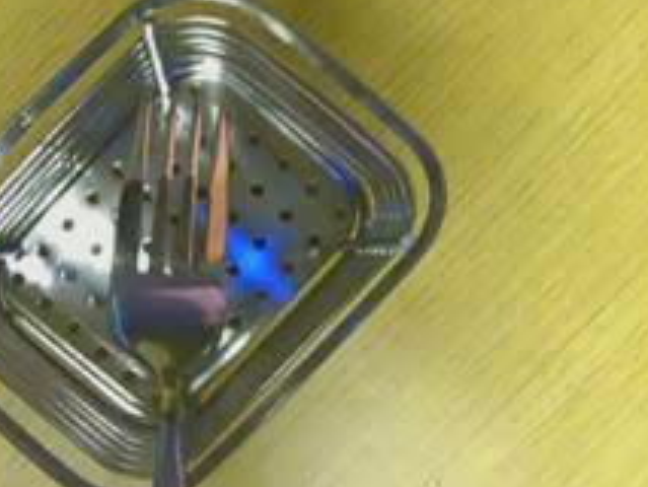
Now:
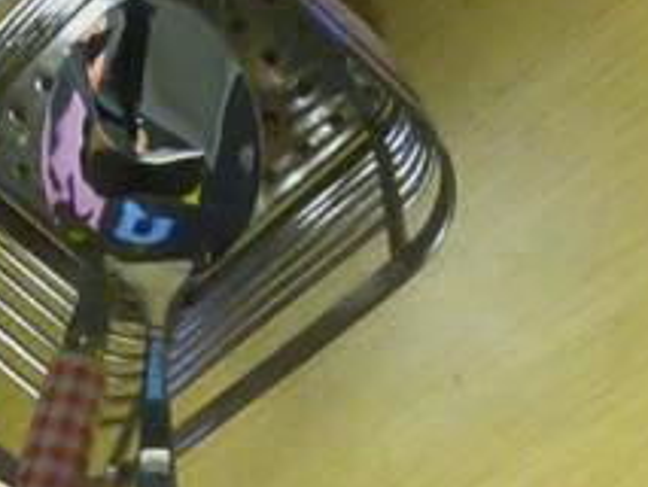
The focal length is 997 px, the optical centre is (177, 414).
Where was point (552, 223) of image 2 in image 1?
[498, 329]
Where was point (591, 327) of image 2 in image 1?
[545, 415]
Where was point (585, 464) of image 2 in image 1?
out of view
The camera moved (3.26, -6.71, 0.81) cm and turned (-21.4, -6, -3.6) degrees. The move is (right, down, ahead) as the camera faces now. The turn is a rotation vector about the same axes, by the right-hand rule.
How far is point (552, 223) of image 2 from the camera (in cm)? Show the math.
In image 1: (498, 329)
Lens distortion: too large to triangulate
Depth by eye ≈ 23.2 cm
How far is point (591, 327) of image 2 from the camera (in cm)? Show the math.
In image 1: (545, 415)
Lens distortion: too large to triangulate
Depth by eye ≈ 24.6 cm
